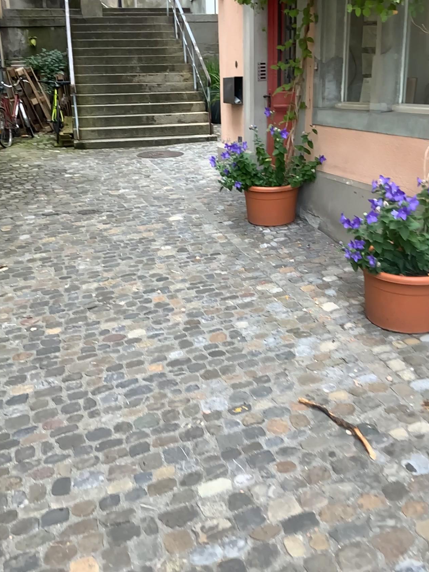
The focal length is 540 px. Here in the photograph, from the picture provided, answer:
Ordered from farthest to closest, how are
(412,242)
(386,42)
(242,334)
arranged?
(386,42), (242,334), (412,242)

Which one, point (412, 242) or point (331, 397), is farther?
point (412, 242)

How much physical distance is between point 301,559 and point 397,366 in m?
1.24

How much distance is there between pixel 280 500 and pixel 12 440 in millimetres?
1156

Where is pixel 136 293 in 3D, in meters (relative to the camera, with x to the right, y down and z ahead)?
(-0.51, 0.05, 3.55)

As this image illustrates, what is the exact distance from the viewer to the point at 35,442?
7.49 ft

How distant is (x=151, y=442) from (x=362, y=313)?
5.17ft

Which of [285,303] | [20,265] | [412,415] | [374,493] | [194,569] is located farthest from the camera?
[20,265]

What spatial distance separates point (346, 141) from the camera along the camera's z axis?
159 inches

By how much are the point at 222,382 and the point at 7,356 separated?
1192 millimetres

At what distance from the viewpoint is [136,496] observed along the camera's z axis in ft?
6.57

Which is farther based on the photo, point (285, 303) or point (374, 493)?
point (285, 303)

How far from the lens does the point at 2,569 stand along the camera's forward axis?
1.74 meters

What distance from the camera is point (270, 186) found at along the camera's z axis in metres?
4.46

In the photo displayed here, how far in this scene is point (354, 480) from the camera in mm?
2031

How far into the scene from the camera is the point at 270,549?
1780 millimetres

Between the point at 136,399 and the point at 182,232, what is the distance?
89.7 inches

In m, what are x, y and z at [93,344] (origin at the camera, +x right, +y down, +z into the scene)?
(-0.67, 0.32, 2.99)

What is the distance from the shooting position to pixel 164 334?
10.1 feet

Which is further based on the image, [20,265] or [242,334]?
[20,265]

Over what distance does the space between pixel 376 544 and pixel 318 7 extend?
409 cm

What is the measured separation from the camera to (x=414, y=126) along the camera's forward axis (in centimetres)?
334

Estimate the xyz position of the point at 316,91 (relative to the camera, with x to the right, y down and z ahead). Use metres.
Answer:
(0.88, -1.69, 4.65)
